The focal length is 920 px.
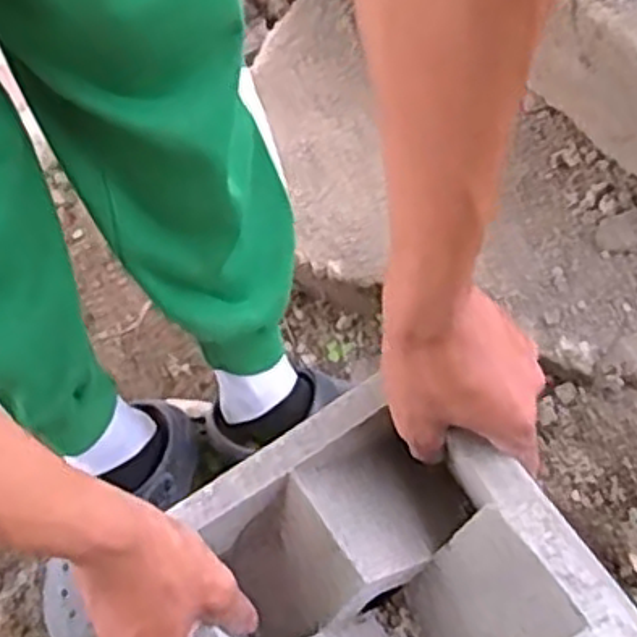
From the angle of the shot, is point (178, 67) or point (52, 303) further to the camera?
point (52, 303)

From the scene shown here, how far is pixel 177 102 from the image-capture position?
629 mm

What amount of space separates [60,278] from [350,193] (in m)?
0.346

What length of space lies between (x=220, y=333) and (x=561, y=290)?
0.322 metres

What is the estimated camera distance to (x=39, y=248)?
2.322 feet

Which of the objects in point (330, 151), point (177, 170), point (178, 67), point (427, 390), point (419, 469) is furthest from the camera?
point (330, 151)

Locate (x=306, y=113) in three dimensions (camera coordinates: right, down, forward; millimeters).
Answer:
(-13, -223, 1035)

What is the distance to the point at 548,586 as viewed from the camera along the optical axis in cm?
44.2

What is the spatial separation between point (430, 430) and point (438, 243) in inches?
4.56

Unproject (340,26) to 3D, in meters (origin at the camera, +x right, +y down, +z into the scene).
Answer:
(0.025, -0.328, 1.076)

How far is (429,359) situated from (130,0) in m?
0.299

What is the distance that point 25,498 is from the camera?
0.370 meters

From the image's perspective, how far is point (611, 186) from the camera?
0.894 metres

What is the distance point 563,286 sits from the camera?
866mm

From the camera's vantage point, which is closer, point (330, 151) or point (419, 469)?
point (419, 469)

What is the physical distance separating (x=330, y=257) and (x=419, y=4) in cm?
61.8

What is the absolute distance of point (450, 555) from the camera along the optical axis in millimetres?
486

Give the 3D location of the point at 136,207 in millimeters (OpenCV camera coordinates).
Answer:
(-139, -84, 715)

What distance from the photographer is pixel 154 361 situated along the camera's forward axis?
103.0cm

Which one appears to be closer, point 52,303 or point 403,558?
point 403,558

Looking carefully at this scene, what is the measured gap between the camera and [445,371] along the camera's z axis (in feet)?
1.470

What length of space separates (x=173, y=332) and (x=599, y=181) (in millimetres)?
477

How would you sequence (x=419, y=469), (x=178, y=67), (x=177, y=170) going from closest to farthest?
1. (x=419, y=469)
2. (x=178, y=67)
3. (x=177, y=170)
